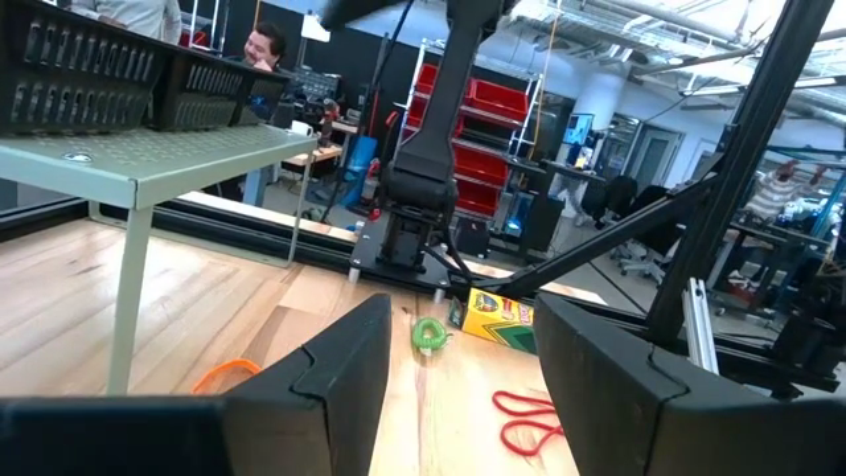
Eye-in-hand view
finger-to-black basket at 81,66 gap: 204mm
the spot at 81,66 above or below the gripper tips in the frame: above
